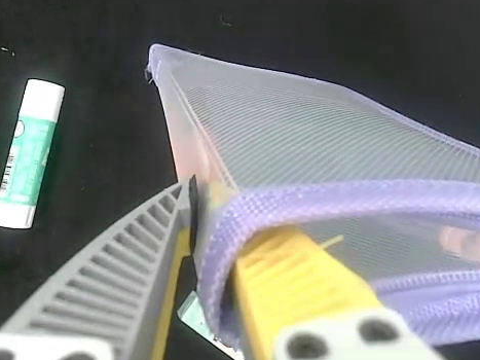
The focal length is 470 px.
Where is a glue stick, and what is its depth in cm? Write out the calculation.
Location: (29, 153)
Endpoints: (10, 227), (46, 81)
Size in pixels = sqrt((46 - 10)**2 + (227 - 81)**2) = 150 px
Physical size ~ 8.3 cm
Depth = focal length * physical size / size in pixels = 470 * 8.3 / 150 = 26.0 cm
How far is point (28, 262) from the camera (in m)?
0.27
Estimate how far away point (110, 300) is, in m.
0.09
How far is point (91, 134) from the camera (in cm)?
28.6
